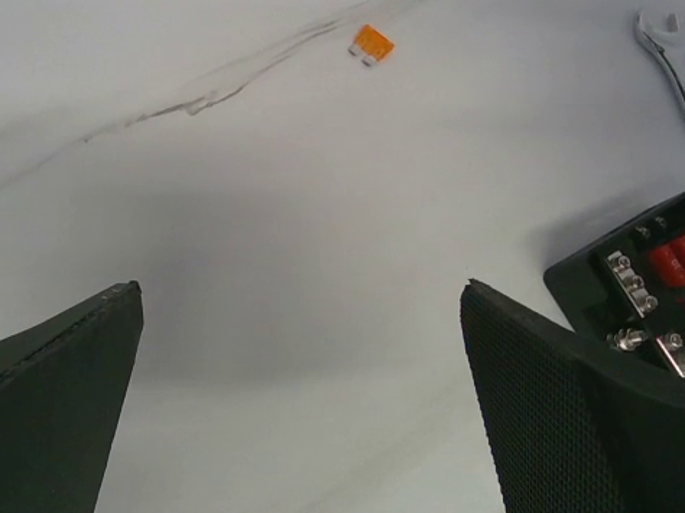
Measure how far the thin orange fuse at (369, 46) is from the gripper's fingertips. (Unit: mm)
185

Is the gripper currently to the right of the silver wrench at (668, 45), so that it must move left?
no

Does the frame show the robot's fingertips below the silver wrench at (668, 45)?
yes

